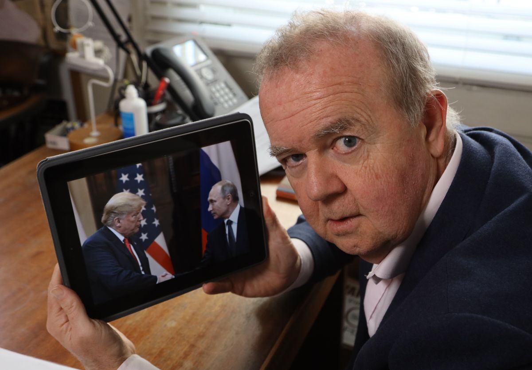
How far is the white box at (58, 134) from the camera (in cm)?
155.9
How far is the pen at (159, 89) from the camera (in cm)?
157.9
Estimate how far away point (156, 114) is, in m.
1.602
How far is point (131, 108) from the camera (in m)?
1.448
